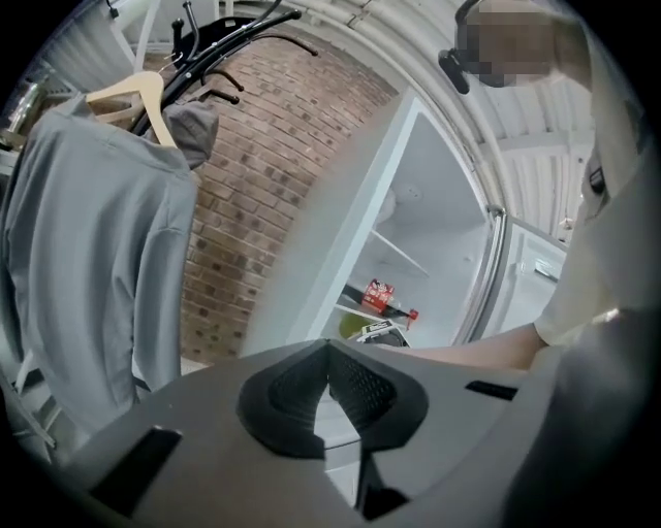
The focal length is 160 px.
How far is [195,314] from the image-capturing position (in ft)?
1.855

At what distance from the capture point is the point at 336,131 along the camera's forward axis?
0.686 m

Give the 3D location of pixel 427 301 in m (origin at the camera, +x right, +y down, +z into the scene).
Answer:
(0.332, 0.131, 0.467)

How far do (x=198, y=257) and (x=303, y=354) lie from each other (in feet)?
2.345

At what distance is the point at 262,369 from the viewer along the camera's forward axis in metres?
0.062

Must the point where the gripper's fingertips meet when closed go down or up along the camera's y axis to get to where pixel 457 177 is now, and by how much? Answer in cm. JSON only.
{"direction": "up", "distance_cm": 27.0}

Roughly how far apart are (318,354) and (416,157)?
17.68 inches

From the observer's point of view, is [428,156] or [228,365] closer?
[228,365]

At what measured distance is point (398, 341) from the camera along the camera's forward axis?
9.76 inches

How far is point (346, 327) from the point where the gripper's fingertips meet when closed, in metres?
0.539

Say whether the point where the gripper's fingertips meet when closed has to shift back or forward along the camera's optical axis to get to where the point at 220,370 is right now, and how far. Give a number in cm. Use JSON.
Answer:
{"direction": "back", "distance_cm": 5.4}

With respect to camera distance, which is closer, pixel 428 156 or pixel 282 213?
pixel 428 156

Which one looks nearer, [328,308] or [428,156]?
[328,308]

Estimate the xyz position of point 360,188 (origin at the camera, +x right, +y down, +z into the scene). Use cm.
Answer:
(4.0, -9.2, 17.8)

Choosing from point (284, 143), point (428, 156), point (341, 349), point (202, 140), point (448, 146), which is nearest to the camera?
point (341, 349)

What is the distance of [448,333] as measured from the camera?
14.49 inches

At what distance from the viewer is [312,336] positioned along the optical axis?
0.185m

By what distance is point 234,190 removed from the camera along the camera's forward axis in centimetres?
57.1

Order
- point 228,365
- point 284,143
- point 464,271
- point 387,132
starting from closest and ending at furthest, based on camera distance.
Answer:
1. point 228,365
2. point 387,132
3. point 464,271
4. point 284,143

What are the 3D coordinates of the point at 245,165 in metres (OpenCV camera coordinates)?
(-0.363, -0.427, 0.568)

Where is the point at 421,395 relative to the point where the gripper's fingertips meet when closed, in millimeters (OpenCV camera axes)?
(26, -5, -68)

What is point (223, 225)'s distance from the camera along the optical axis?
0.575 metres

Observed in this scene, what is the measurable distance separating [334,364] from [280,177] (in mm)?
737

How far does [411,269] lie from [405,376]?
590mm

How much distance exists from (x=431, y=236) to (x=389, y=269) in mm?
221

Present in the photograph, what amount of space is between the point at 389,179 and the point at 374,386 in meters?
0.227

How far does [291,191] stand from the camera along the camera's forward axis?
2.172 ft
